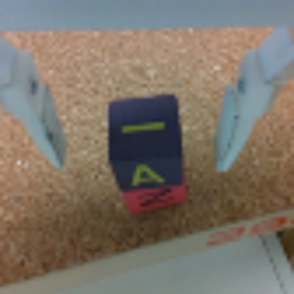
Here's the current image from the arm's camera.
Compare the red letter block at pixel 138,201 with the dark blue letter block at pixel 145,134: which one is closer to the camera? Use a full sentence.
The red letter block at pixel 138,201 and the dark blue letter block at pixel 145,134 differ in depth, and the closer of them is the dark blue letter block.
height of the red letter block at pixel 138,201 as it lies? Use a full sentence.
The red letter block at pixel 138,201 stands 3.0 centimetres high.
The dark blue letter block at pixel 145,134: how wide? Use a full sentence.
To fit around the dark blue letter block at pixel 145,134, the fingers should spread 3.3 centimetres.
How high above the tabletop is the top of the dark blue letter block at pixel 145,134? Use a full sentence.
The top of the dark blue letter block at pixel 145,134 is 7.1 centimetres above the tabletop.
